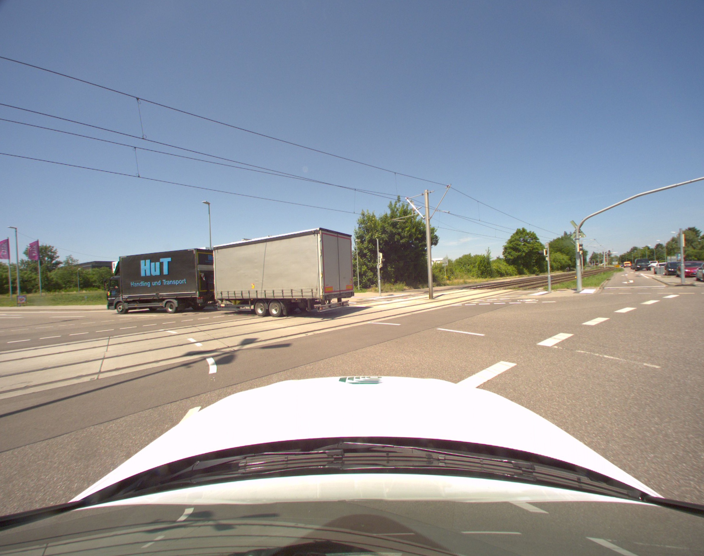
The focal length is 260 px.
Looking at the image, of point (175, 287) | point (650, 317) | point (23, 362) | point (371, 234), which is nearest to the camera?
point (23, 362)

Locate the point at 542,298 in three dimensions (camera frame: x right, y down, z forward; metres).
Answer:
(9.76, 1.13, 13.87)

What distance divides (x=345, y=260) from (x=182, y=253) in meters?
10.4

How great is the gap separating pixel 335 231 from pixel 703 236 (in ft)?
374

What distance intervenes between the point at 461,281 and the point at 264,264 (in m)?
33.5

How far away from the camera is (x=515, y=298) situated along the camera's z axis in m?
14.5

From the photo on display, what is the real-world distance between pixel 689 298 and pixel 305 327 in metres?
15.6

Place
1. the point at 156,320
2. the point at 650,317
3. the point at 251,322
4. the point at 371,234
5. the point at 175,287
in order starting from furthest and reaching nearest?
the point at 371,234 → the point at 175,287 → the point at 156,320 → the point at 251,322 → the point at 650,317

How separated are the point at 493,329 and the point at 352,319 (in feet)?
17.1

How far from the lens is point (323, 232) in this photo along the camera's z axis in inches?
422

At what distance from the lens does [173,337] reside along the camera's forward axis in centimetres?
853

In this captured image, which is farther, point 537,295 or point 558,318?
point 537,295

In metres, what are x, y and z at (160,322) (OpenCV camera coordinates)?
(-9.17, 2.12, 12.27)

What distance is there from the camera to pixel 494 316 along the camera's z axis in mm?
9038

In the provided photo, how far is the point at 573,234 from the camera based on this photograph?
17.9m

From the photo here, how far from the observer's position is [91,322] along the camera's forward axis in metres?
13.4

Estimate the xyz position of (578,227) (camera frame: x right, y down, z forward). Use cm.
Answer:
(1478, -324, 1756)

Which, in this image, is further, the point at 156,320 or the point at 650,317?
the point at 156,320

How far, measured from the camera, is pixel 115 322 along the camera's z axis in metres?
12.8

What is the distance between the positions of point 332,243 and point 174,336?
21.1 feet

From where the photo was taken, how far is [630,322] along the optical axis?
691 centimetres

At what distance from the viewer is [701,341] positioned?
16.5 ft

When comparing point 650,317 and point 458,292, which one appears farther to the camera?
point 458,292
